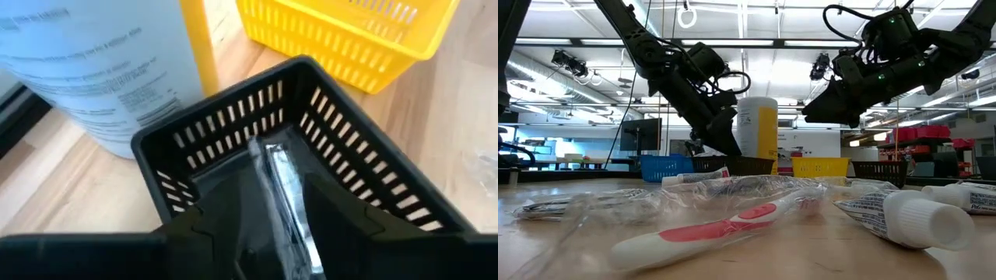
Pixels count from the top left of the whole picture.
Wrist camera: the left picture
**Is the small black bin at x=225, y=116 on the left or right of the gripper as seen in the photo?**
left

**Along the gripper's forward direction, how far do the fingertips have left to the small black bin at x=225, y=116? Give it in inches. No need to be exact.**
2 in

